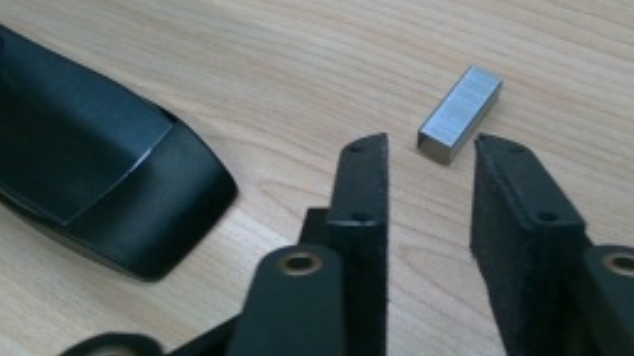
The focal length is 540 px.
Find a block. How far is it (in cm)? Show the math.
Pixel: (458, 111)
Opposite edges: (442, 101), (475, 126)
Size in pixels = √((475 − 442)² + (126 − 101)²) = 41 px
True size ≈ 1.4 cm
Distance = focal length × true size ÷ size in pixels = 540 × 1.4 ÷ 41 = 18.4 cm
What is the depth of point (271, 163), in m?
0.176
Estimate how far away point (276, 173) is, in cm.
17.3
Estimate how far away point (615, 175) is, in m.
0.172
